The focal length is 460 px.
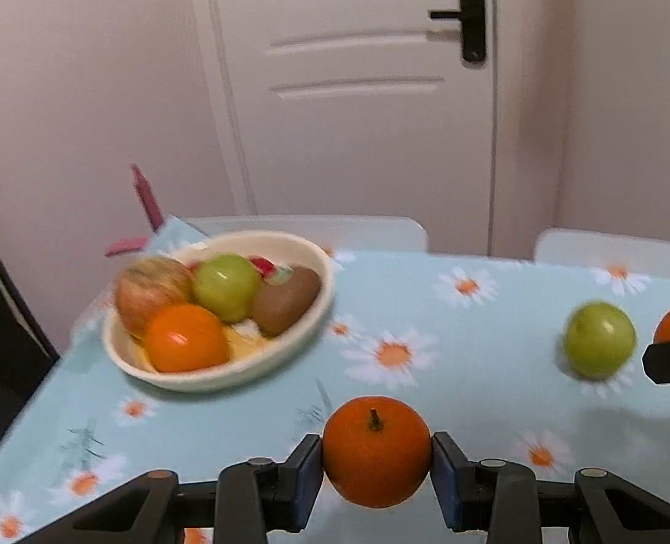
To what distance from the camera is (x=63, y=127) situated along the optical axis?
805 mm

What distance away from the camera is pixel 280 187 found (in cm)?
145.3

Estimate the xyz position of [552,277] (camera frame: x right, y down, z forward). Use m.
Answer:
(0.196, 0.001, 0.384)

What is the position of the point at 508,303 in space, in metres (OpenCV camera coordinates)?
(0.144, 0.024, 0.363)

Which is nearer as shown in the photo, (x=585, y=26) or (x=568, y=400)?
(x=568, y=400)

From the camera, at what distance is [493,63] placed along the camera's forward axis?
3.485ft

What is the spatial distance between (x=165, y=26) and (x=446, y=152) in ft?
2.83

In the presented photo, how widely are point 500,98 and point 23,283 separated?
1.19m

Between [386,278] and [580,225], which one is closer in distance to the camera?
[386,278]

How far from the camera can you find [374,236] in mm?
443

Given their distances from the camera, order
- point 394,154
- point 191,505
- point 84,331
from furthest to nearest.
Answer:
point 394,154 → point 84,331 → point 191,505

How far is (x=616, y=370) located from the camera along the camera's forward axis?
10.41 inches

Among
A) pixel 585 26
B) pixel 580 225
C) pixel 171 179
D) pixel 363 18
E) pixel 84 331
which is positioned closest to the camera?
pixel 84 331

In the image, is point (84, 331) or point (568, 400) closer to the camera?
point (568, 400)

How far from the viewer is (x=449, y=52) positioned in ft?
3.55

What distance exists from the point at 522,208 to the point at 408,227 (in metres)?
0.97

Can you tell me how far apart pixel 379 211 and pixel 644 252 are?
3.520 feet

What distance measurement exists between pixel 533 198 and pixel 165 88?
1069mm

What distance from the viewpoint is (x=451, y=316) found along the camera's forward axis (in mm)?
360

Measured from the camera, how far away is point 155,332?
1.009ft

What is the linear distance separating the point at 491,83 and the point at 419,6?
0.28 metres

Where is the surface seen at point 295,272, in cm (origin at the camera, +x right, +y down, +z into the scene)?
(-3.1, 0.0, 36.2)

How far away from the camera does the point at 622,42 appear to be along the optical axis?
1.838ft
